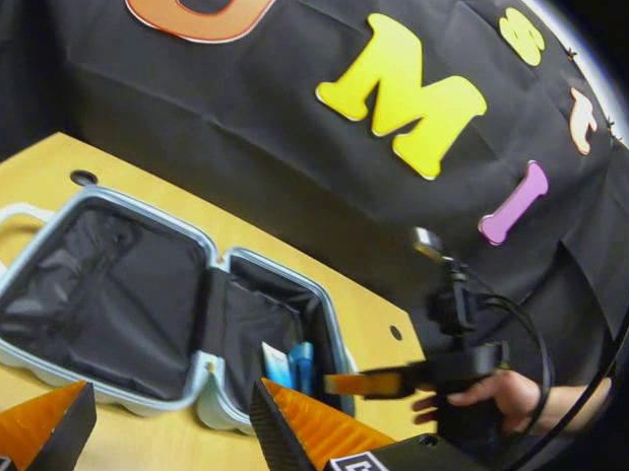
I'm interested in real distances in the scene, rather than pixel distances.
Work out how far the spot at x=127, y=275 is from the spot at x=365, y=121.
54.3 centimetres or so.
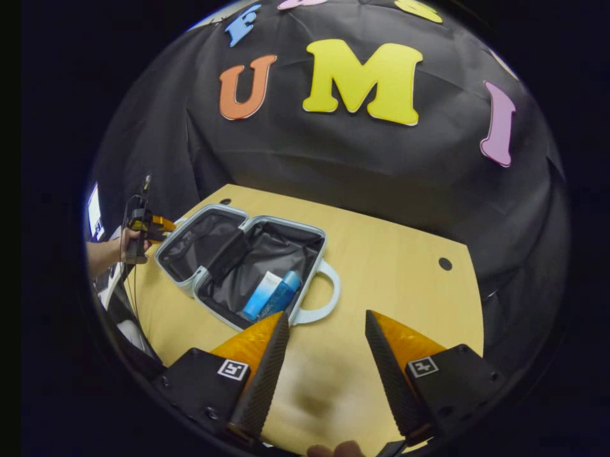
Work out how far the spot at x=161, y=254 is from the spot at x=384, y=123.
77.1 centimetres or so.
